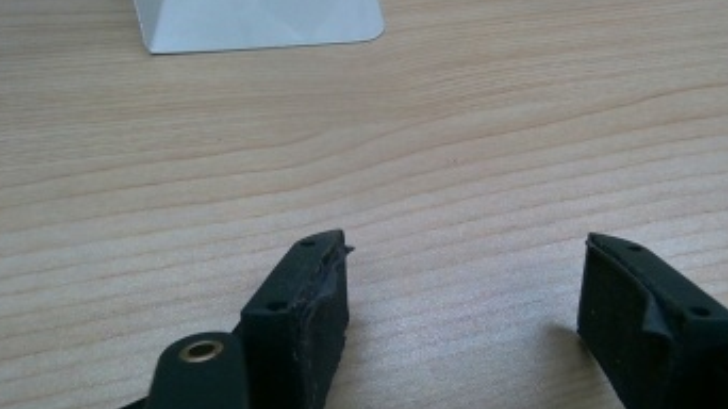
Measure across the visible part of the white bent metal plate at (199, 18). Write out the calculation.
Actual size ≈ 8.8 cm
Edge pixels: (139, 19), (382, 19)
Size in the image = 382 − 139 = 243 px
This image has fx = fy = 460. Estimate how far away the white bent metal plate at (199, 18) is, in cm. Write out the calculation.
Distance = focal length × actual size / size in the image = 460 × 8.8 / 243 = 16.7 cm
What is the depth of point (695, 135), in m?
0.151
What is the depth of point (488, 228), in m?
0.125
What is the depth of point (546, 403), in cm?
9.9
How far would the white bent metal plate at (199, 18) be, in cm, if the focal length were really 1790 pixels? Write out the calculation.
Distance = focal length × actual size / size in the image = 1790 × 8.8 / 243 = 64.8 cm
